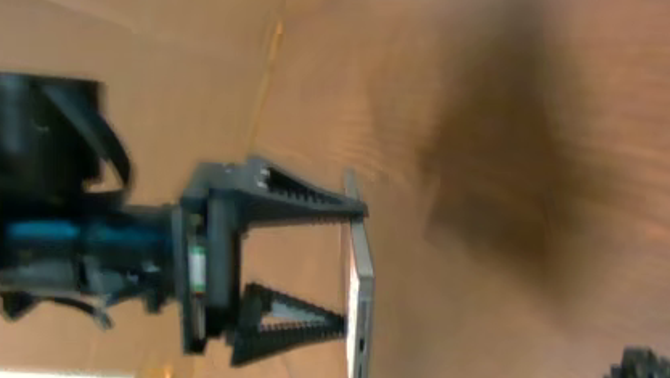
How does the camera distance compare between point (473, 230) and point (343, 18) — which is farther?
point (343, 18)

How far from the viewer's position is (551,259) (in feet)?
1.020

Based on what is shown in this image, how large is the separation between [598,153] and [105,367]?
34.36 inches

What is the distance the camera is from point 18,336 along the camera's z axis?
82.2 centimetres

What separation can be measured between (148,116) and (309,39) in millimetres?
291

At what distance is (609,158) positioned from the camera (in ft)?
0.960

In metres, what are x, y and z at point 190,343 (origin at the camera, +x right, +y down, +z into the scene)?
(-0.080, 0.086, 0.285)

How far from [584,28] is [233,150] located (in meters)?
0.663

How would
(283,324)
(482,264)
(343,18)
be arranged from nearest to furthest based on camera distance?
(283,324)
(482,264)
(343,18)

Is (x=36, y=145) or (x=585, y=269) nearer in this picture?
(x=36, y=145)

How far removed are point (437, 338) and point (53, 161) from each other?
280 millimetres

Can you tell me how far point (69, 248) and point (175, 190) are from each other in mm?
621

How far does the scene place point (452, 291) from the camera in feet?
1.248

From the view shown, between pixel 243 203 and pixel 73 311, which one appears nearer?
pixel 243 203

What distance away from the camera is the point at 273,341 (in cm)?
31.1

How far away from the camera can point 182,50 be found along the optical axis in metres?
0.846

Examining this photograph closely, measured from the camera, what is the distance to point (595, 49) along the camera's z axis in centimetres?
31.9

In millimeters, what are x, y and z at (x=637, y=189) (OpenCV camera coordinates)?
(159, 0, 274)

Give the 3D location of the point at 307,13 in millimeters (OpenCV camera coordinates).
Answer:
(-41, -262, 796)

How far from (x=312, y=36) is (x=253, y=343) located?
1.788 ft

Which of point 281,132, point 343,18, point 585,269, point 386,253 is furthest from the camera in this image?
point 281,132

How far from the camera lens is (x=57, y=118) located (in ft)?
0.871

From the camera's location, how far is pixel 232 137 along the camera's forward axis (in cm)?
90.1
